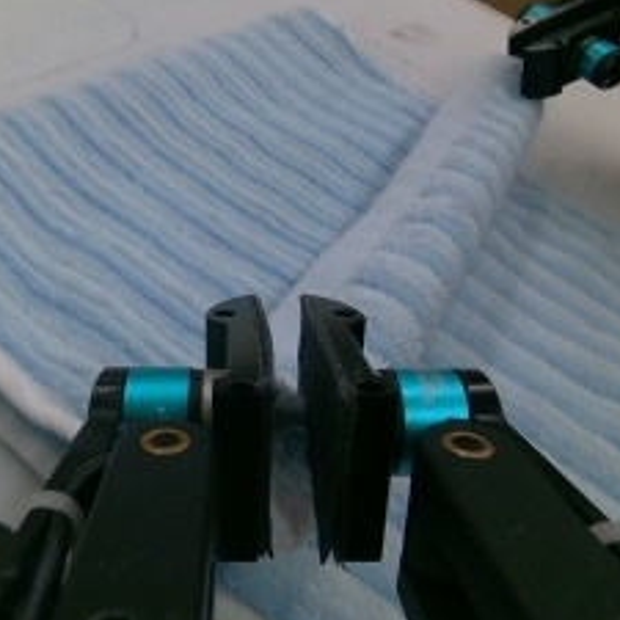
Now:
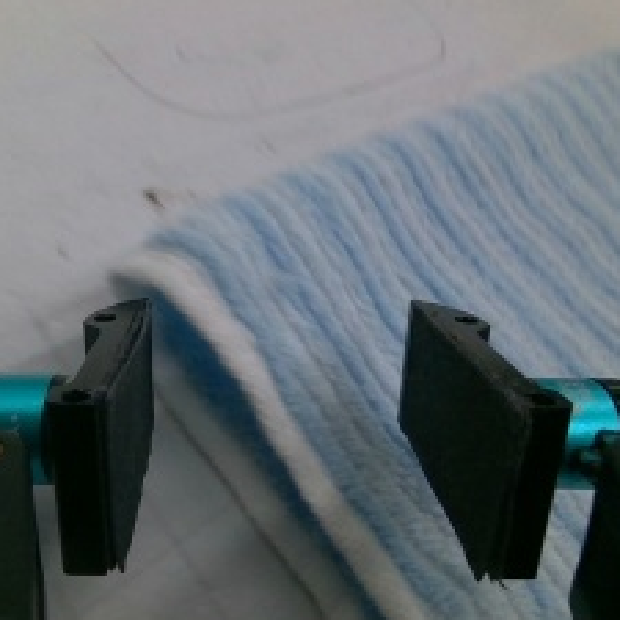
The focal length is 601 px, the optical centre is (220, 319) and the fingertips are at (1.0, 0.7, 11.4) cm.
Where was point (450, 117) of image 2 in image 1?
[107, 76]
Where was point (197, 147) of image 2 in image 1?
out of view
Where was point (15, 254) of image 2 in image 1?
out of view
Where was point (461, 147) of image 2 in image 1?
[116, 95]
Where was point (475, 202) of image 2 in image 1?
[131, 133]
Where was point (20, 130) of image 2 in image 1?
out of view
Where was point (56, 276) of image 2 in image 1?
out of view
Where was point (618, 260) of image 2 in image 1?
[266, 158]
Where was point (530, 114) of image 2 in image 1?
[186, 67]
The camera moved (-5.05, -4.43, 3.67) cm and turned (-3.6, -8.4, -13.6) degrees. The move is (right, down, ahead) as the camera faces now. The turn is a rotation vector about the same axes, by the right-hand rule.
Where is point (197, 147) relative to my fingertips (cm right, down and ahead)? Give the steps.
Match in image 1: out of view, so can't triangulate
Depth by eye ≈ 15.3 cm
Right of the camera = (x - centre x) · depth / focal length = (197 - 220) · 15.3 / 601 = -0.6 cm
Down from the camera = (y - centre y) · depth / focal length = (147 - 319) · 15.3 / 601 = -4.4 cm
From the fingertips = (right, down, depth) - fingertips = (-0.6, -4.4, 15.3) - (1.0, 0.7, 11.4) = (-1.6, -5.1, 3.9) cm
Between the fingers? no
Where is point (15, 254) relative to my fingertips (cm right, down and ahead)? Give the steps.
Match in image 1: out of view, so can't triangulate
Depth by eye ≈ 11.9 cm
Right of the camera = (x - centre x) · depth / focal length = (15 - 220) · 11.9 / 601 = -4.1 cm
Down from the camera = (y - centre y) · depth / focal length = (254 - 319) · 11.9 / 601 = -1.3 cm
From the fingertips = (right, down, depth) - fingertips = (-4.1, -1.3, 11.9) - (1.0, 0.7, 11.4) = (-5.1, -2.0, 0.5) cm
Between the fingers? no
